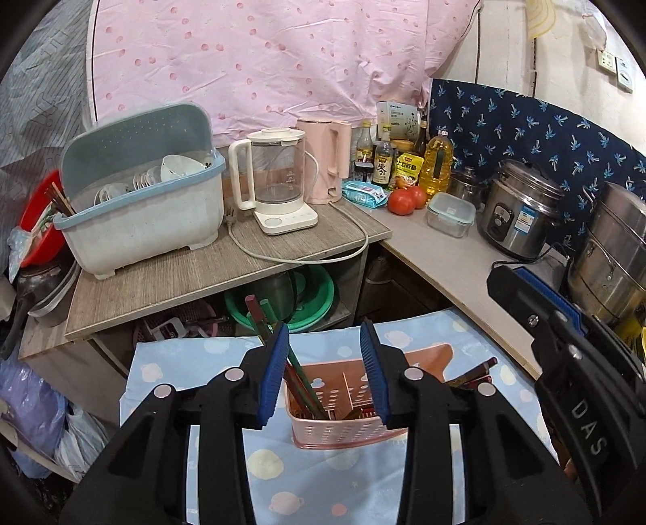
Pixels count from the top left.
- What's the camera depth reading for the spot at <508, 180>?
- 529mm
- Roughly how far is the spot at <508, 180> from the spot at <514, 191> in the actual scene?
- 41mm
- How far off is the spot at <514, 191> from whoever took this picture?
- 510mm
- Which of the spot at <257, 380> and the spot at <136, 308> is at the greater distance from the camera?
- the spot at <136, 308>
- How do the spot at <357, 175> and the spot at <386, 342> compare, which is closer to the camera?
- the spot at <386, 342>
- Give the 3D distance separating the spot at <386, 342> and the spot at <221, 189>.
- 441mm
- Where along the depth axis is the spot at <221, 189>, counting from the camera?
- 470mm
- In three-dimensional space, how far apart are the spot at <136, 308> and the spot at <257, 380>?
- 422mm
